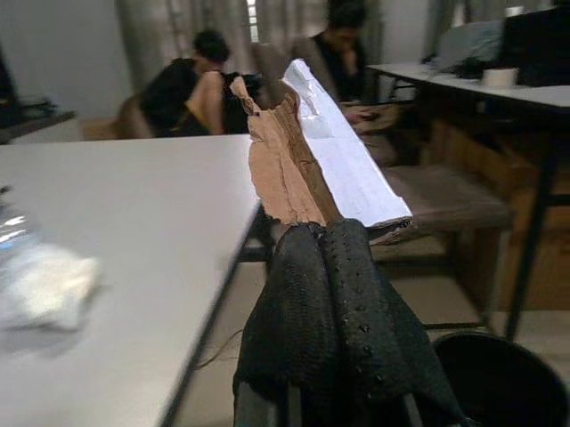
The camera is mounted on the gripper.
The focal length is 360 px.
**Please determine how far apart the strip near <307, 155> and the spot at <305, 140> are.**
approx. 0.7 cm

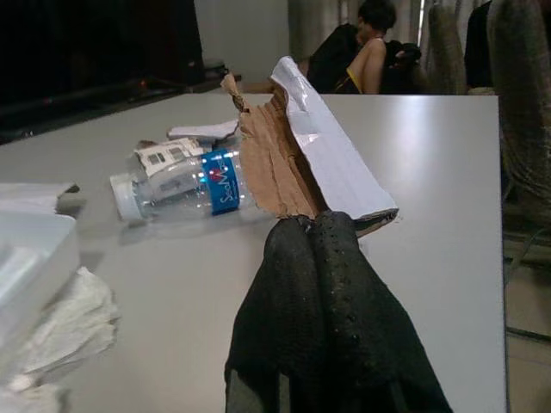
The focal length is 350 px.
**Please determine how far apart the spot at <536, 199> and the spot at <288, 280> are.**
approx. 91.4 cm

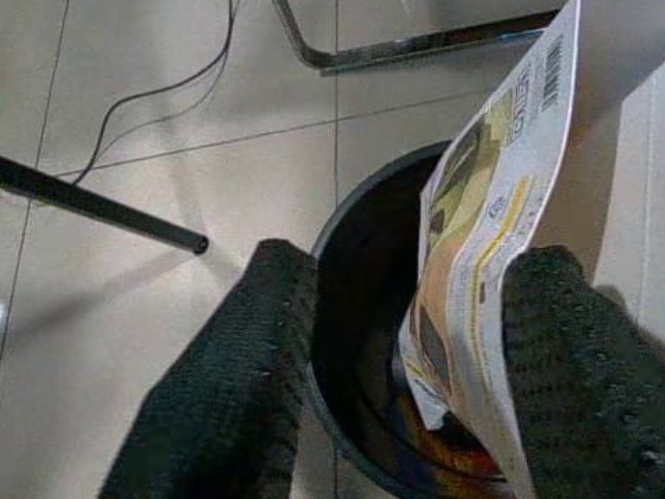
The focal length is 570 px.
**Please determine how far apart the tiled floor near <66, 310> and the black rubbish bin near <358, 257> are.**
approx. 54.8 cm

